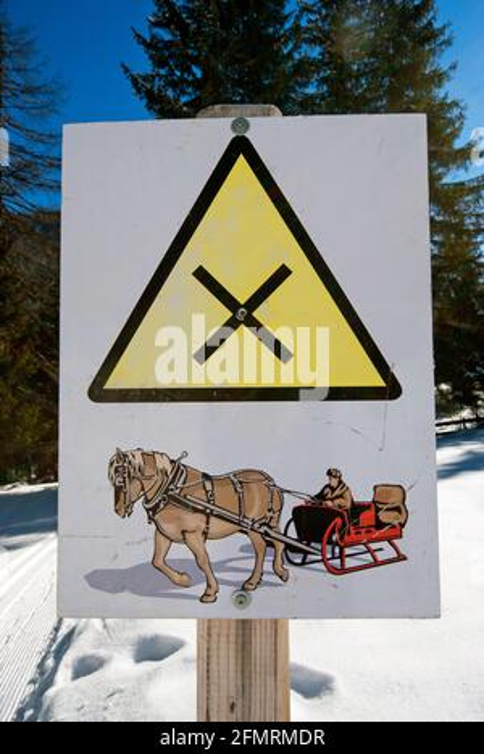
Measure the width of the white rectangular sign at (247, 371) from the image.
0.402 metres
